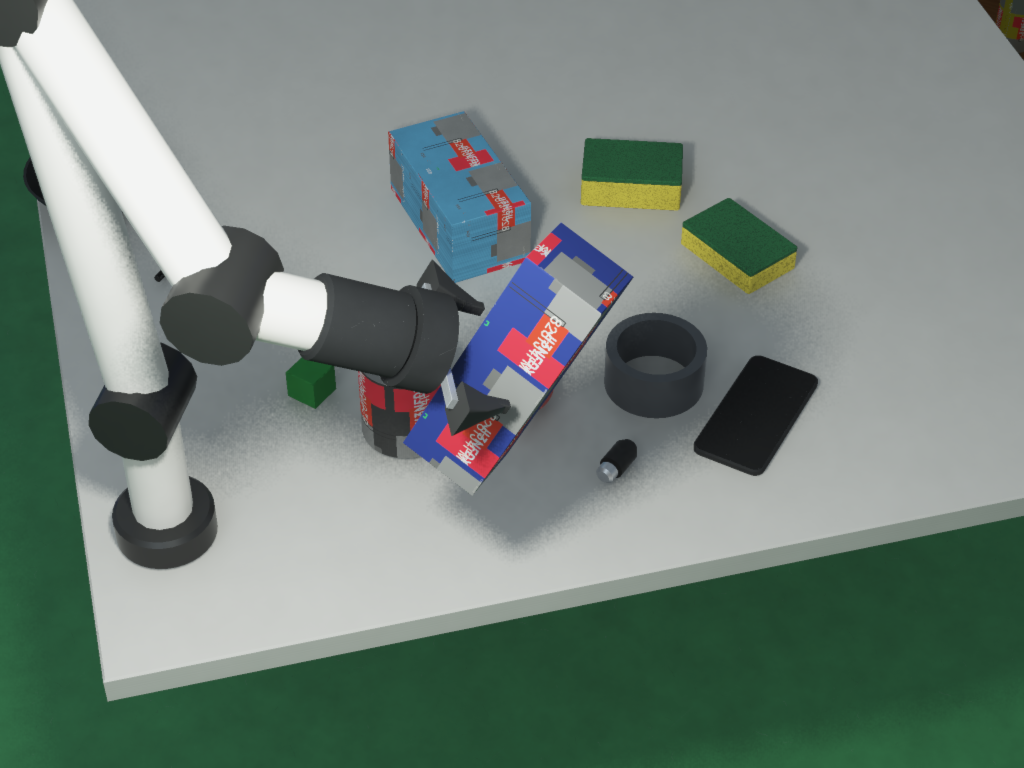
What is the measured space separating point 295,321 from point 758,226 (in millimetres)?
744

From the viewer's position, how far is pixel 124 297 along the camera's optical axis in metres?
1.53

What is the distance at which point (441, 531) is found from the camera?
1.76 meters

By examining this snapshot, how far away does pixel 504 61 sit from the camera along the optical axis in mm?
2274

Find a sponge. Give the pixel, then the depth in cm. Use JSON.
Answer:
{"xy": [632, 174], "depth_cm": 206.1}

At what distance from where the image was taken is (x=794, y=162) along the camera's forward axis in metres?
2.14

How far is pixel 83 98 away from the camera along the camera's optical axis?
4.425 ft

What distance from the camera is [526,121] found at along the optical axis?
219.2 centimetres

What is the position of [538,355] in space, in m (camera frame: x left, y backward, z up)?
(-0.020, -1.465, 0.021)

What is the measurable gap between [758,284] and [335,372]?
1.441 ft

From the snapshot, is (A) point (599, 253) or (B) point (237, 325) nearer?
(B) point (237, 325)

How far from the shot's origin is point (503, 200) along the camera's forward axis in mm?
1969

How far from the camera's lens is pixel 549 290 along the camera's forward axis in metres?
1.44

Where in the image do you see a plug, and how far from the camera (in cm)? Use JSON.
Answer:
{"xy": [617, 460], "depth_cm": 178.9}

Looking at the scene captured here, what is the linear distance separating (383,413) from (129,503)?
24.0 cm

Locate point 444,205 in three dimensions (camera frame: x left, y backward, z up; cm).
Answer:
(6.8, -196.3, 17.9)

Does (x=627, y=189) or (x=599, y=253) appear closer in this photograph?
(x=599, y=253)

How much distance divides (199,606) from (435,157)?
1.868 ft

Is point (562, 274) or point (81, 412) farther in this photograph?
point (81, 412)
